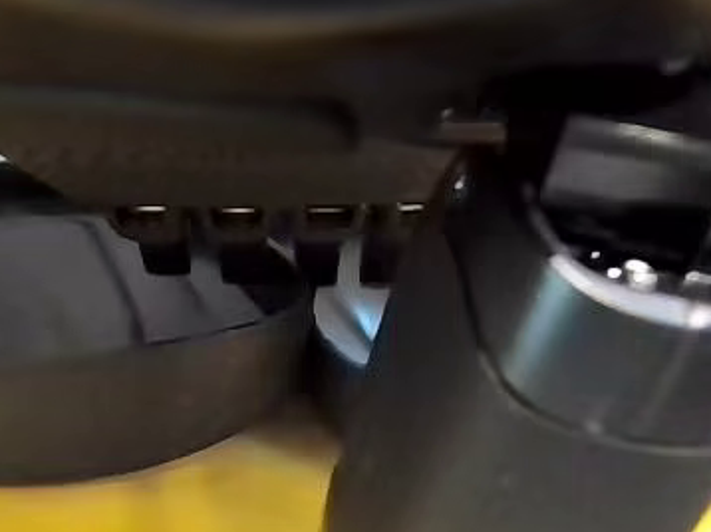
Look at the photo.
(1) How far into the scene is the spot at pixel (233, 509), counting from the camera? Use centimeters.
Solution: 14 cm
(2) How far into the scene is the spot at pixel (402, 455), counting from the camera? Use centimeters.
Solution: 6 cm
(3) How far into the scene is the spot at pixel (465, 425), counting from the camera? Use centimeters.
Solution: 5 cm
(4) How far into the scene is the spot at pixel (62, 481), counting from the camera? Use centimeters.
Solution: 13 cm
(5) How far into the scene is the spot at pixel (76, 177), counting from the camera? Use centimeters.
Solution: 7 cm
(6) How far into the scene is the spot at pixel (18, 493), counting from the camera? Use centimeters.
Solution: 13 cm
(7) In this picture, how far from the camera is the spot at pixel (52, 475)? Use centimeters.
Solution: 13 cm
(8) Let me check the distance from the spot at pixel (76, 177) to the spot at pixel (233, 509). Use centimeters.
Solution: 9 cm
